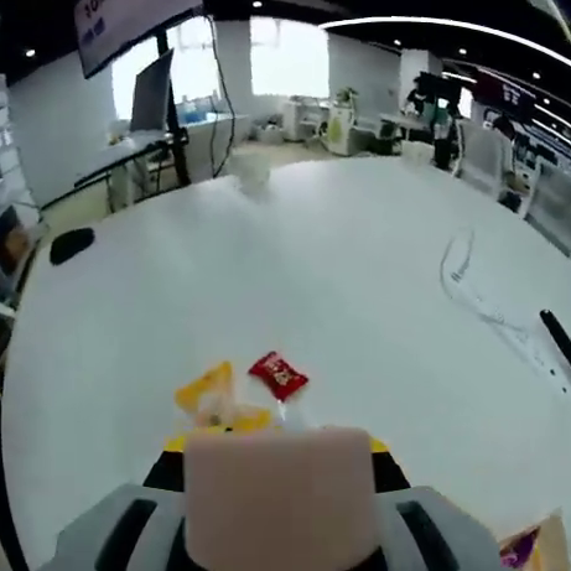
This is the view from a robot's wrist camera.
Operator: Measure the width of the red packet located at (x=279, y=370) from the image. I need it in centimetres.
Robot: 2.3 cm
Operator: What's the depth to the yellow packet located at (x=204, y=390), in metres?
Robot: 0.182 m
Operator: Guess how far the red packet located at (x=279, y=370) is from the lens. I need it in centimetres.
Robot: 20.0 cm
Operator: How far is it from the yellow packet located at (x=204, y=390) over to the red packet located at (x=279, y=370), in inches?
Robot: 2.3 in
